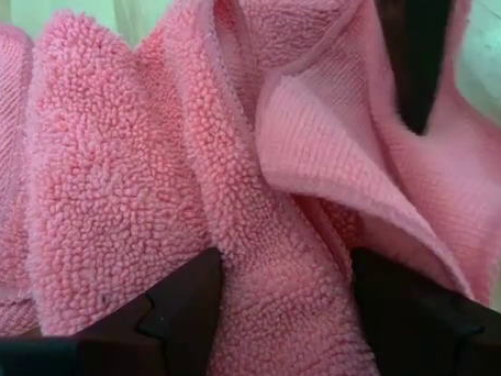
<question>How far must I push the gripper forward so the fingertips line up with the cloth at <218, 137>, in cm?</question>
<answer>0.8</answer>
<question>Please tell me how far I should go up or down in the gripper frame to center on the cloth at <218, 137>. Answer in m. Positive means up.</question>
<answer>0.036</answer>
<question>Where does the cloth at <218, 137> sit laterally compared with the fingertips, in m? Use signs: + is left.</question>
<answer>0.022</answer>
